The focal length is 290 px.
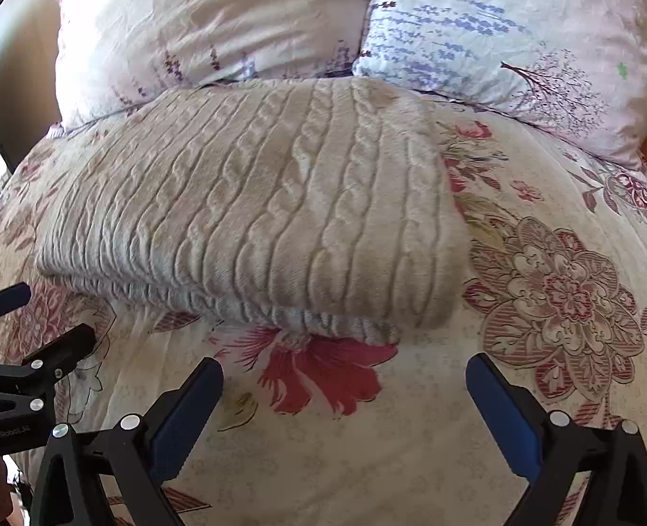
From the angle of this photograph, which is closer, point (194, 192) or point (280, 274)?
point (280, 274)

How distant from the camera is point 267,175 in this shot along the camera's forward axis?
121mm

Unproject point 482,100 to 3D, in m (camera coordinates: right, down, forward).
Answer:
(0.167, -0.178, 0.246)

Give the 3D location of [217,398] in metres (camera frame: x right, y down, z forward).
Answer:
(-0.042, 0.051, 0.099)

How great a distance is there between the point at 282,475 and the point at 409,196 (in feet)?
0.383

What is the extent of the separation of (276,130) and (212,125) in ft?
0.135

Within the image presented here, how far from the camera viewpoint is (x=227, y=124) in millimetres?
146

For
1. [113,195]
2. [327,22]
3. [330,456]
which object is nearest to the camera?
[330,456]

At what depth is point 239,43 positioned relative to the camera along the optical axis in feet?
0.824

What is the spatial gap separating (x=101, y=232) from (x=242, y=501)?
13.0cm

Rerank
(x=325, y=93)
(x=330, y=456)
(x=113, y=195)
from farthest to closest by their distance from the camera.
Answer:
(x=325, y=93)
(x=113, y=195)
(x=330, y=456)

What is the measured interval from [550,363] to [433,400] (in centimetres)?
6.6

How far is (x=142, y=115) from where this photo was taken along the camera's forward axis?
17.9 centimetres

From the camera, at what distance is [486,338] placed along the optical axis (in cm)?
11.4

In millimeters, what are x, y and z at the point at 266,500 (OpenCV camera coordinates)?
(-23, 87, 81)

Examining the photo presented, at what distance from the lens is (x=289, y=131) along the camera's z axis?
0.140 meters

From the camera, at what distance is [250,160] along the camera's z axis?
12.5 cm

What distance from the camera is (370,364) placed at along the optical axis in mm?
112

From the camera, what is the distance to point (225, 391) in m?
0.108

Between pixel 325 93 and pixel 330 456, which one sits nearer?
pixel 330 456

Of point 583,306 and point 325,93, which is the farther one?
point 325,93

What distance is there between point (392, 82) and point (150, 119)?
0.783 feet

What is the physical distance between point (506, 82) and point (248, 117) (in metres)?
0.256
